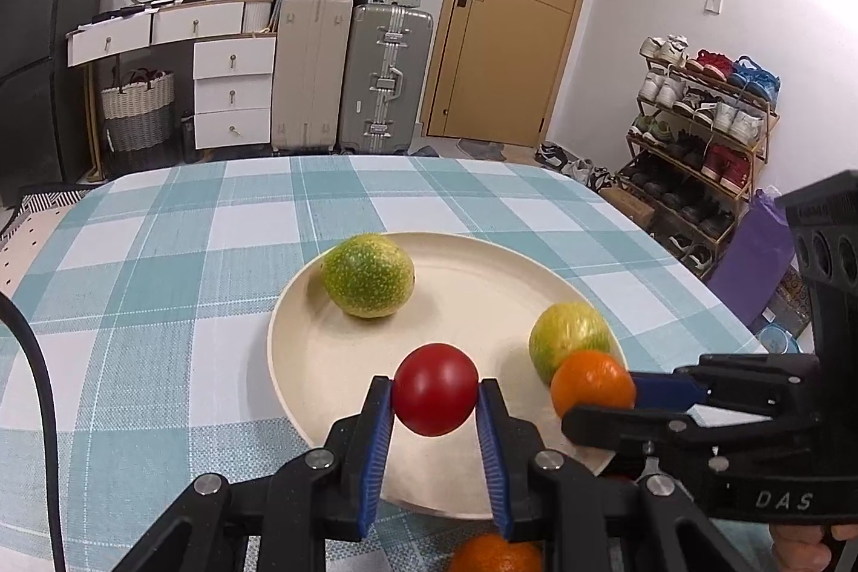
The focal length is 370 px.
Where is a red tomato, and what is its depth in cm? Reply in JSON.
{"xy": [436, 388], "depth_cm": 11.1}
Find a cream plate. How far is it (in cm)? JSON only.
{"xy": [336, 348], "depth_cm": 24.0}
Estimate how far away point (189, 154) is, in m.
1.605
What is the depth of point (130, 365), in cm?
18.9
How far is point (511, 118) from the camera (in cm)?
264.1
